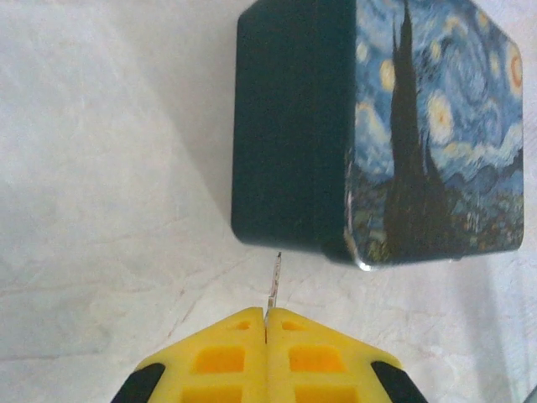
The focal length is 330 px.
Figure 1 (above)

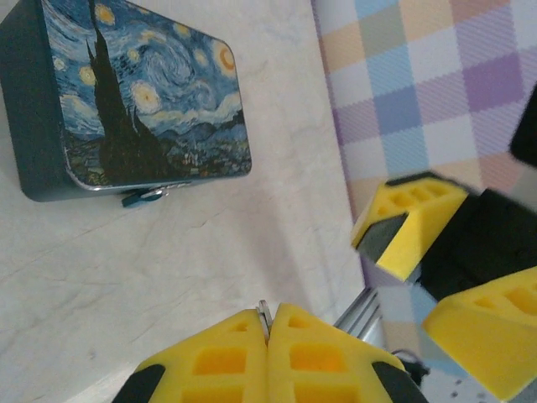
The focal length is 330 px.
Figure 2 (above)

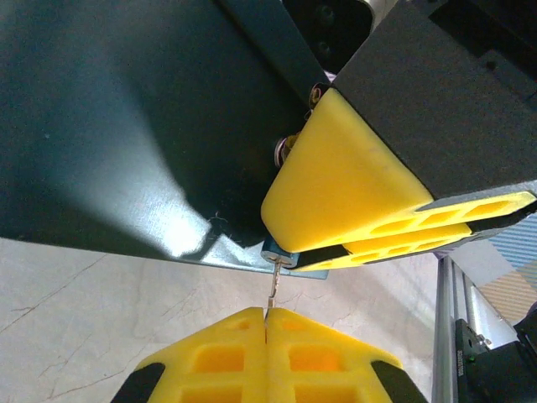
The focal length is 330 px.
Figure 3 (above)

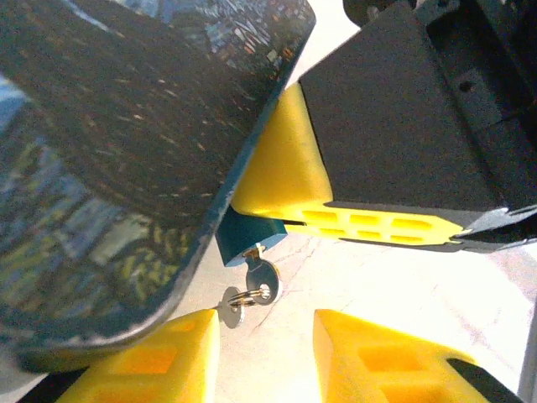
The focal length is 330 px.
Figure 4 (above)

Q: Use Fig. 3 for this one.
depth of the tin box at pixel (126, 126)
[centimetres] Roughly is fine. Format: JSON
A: {"value_cm": 6}
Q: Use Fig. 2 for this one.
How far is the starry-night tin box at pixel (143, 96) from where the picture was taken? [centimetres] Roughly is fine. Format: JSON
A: {"value_cm": 23}
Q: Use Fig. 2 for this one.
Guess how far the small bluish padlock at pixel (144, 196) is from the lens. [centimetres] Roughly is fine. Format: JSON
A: {"value_cm": 27}
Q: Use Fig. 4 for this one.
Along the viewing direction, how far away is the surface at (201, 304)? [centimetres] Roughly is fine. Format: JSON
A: {"value_cm": 14}
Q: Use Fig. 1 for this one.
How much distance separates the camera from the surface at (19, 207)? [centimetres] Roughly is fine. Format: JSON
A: {"value_cm": 11}
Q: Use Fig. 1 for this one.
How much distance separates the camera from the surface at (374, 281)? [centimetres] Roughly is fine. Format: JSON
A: {"value_cm": 23}
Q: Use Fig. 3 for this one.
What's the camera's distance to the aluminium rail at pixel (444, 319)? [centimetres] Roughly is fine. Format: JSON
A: {"value_cm": 45}
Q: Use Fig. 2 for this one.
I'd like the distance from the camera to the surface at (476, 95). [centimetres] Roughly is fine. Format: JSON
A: {"value_cm": 63}
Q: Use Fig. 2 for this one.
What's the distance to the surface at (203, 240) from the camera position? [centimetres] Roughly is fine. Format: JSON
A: {"value_cm": 36}
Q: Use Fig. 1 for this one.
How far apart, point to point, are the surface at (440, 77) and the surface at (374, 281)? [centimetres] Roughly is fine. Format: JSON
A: {"value_cm": 14}
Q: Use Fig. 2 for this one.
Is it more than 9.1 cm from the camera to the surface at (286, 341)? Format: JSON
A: {"value": false}
